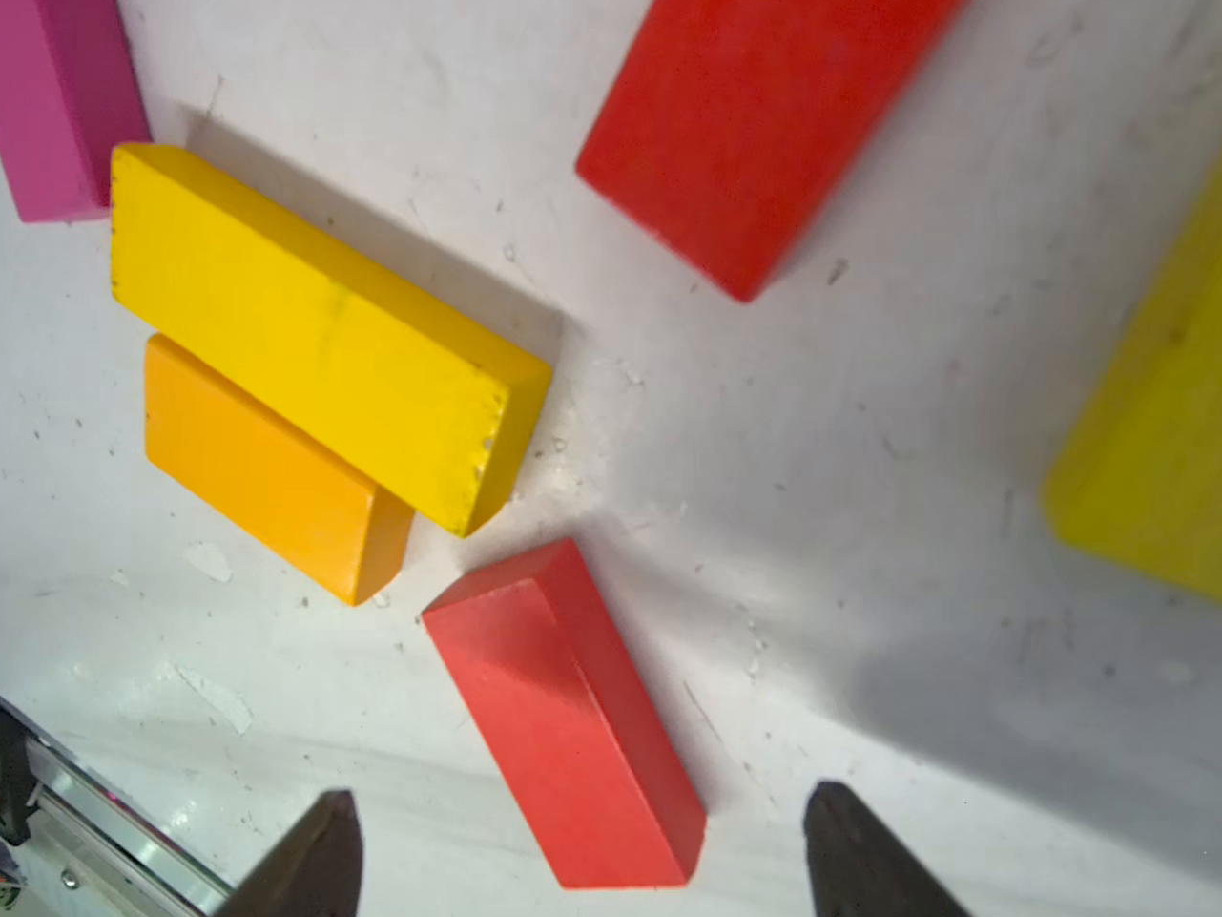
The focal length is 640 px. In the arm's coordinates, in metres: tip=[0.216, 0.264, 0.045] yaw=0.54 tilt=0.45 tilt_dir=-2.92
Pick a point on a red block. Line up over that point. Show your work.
Red block: at (567, 710)
Where the gripper would land: (634, 724)
Offset right in the image ≈ -0.011 m
Offset up in the image ≈ 0.002 m
Image right, in the arm's axes = (cos(yaw), sin(yaw)) = (cos(0.54), sin(0.54)) = (0.858, 0.514)
Image up, in the arm's axes = (-sin(yaw), cos(yaw)) = (-0.514, 0.858)
Move = offset right × image right + offset up × image up = -0.011 × (0.858, 0.514) + 0.002 × (-0.514, 0.858) = (-0.010, -0.004) m
Goal = tip + move = (0.216, 0.264) + (-0.010, -0.004) = (0.206, 0.260) m
Length of the move = √((-0.010)² + (-0.004)²) = 0.011 m
Lined up already (within 0.02 m)? 0.011 < 0.02, so yes
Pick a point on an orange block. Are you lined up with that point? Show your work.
Orange block: at (266, 471)
Where the gripper would land: (634, 724)
Offset right in the image ≈ -0.076 m
Offset up in the image ≈ 0.035 m
Image right, in the arm's axes = (cos(yaw), sin(yaw)) = (cos(0.54), sin(0.54)) = (0.858, 0.514)
Image up, in the arm's axes = (-sin(yaw), cos(yaw)) = (-0.514, 0.858)
Move = offset right × image right + offset up × image up = -0.076 × (0.858, 0.514) + 0.035 × (-0.514, 0.858) = (-0.083, -0.009) m
Goal = tip + move = (0.216, 0.264) + (-0.083, -0.009) = (0.133, 0.255) m
Length of the move = √((-0.083)² + (-0.009)²) = 0.083 m
Lined up (within 0.02 m)? 0.083 ≥ 0.02, so no
